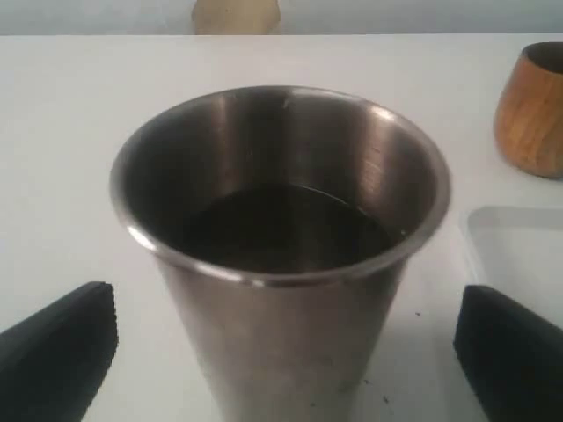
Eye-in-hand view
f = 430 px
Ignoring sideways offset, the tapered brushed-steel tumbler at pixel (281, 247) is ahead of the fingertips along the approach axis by 5 cm.
